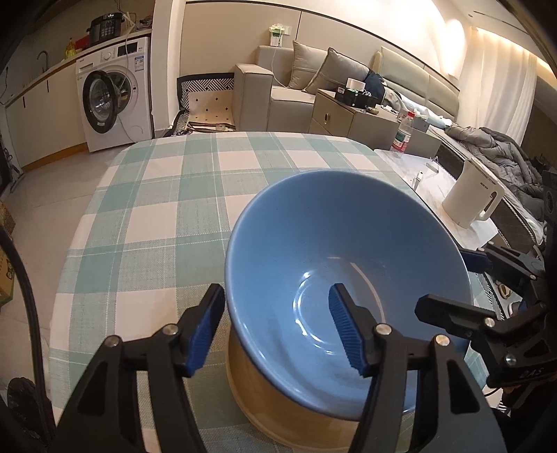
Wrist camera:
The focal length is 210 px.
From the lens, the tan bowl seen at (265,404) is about 13.2 cm away.
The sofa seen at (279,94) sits 128.6 cm from the camera.
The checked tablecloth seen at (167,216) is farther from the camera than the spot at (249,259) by 15.8 cm.
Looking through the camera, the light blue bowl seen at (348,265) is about 17.9 cm away.
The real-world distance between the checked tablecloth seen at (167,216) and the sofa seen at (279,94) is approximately 139.2 cm.
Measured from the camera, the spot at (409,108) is 150.0 cm away.
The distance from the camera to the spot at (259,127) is 132.7 cm.
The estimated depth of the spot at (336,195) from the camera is 16.6 cm.
